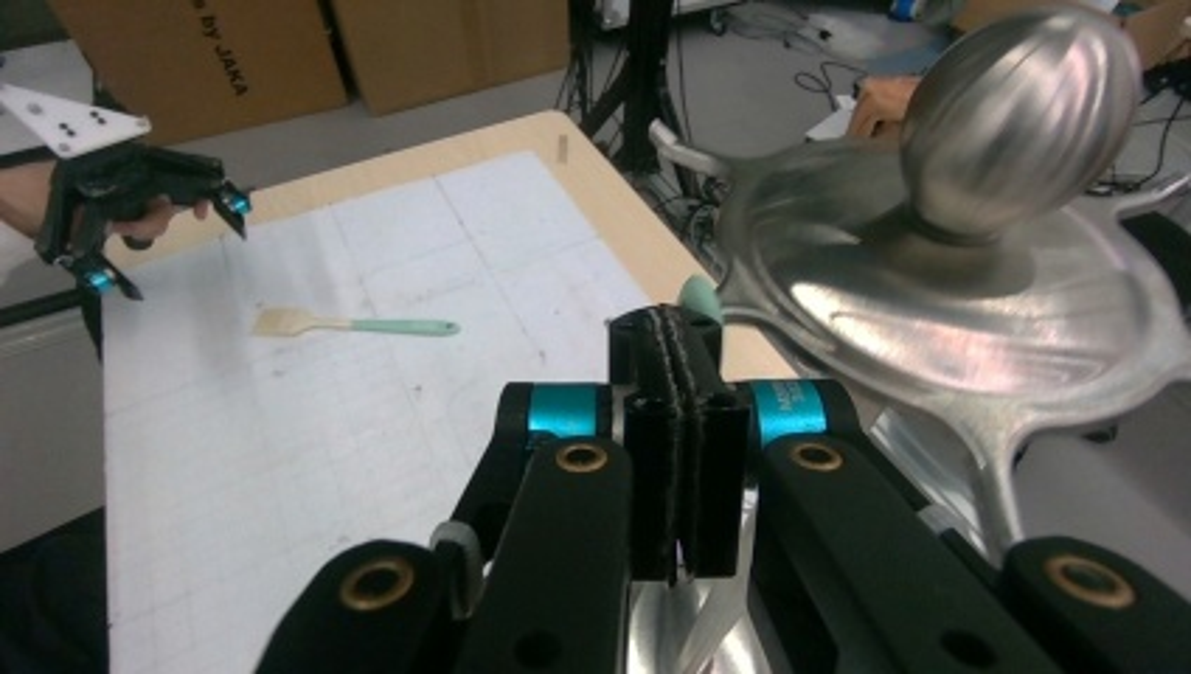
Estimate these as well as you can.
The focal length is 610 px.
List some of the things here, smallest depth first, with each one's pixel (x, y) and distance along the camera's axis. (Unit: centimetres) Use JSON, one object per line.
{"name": "spatula with green handle", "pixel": [279, 321], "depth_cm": 61.0}
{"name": "brown cardboard box", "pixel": [195, 68], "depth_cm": 172.2}
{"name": "brown cardboard box", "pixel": [400, 54], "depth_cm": 186.6}

